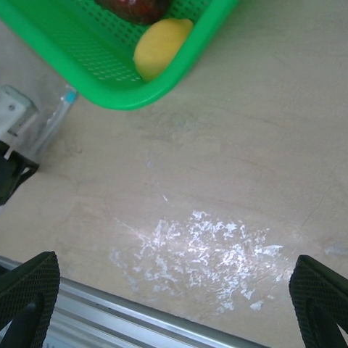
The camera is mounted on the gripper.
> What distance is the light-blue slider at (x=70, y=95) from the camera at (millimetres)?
It's about 368 mm away.
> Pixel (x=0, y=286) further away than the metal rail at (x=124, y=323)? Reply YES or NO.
NO
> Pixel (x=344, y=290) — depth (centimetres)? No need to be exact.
Around 7 cm.
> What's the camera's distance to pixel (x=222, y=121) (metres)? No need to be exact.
Depth: 0.30 m.
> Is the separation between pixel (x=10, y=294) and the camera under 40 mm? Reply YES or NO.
NO
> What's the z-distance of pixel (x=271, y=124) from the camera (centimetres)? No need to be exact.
It's about 28 cm away.
